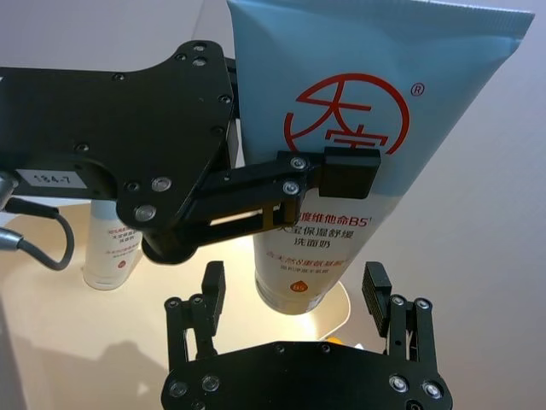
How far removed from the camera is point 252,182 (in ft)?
0.373

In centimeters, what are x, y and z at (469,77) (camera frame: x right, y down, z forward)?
(5.1, -3.3, 8.7)

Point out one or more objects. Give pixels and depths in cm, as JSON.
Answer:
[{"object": "held tube", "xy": [345, 110], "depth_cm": 9.6}]

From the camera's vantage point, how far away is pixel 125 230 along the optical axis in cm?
32.9

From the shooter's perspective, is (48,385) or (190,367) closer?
(190,367)

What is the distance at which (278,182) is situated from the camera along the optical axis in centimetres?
11.1

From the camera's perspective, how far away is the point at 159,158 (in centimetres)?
10.8

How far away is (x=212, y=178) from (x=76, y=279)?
13.40 inches

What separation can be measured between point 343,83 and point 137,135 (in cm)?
6.8

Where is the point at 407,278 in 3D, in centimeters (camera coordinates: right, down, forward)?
(15.2, 8.4, 38.1)

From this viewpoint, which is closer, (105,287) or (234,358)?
(234,358)

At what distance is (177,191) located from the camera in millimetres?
104

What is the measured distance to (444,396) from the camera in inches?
3.64

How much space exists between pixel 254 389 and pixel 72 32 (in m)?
0.631

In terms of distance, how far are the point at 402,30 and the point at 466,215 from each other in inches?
11.89

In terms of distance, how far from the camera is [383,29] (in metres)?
0.080

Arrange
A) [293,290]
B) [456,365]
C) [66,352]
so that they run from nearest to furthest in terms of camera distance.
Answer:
[293,290], [66,352], [456,365]

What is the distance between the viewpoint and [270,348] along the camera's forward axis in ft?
0.338
